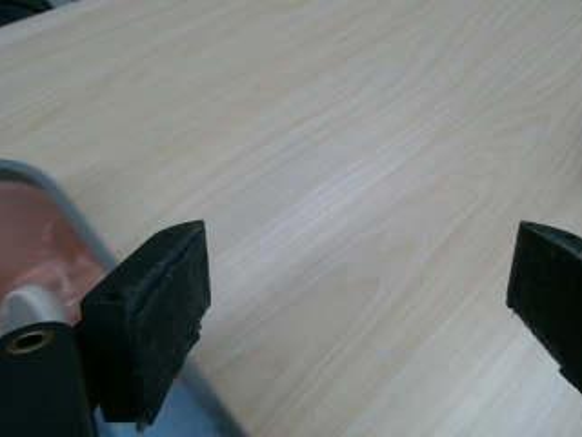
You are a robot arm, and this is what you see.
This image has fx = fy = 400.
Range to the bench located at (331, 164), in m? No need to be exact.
0.31 m

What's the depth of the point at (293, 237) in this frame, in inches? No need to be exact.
11 in

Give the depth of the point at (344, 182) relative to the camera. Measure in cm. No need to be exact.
30 cm

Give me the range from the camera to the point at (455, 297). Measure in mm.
262 mm

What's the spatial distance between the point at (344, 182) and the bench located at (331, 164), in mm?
19 mm

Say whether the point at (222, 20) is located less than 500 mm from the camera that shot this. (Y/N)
Y

